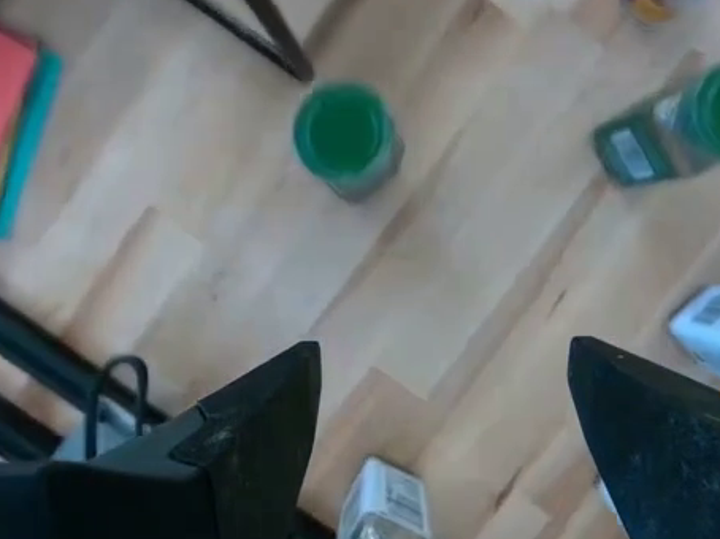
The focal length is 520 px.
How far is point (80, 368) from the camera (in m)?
0.330
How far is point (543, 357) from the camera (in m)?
0.339
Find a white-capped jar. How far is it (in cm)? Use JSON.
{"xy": [381, 511], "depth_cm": 27.6}
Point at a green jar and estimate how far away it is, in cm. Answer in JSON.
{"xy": [344, 132], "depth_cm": 21.8}
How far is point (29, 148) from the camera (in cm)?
32.3
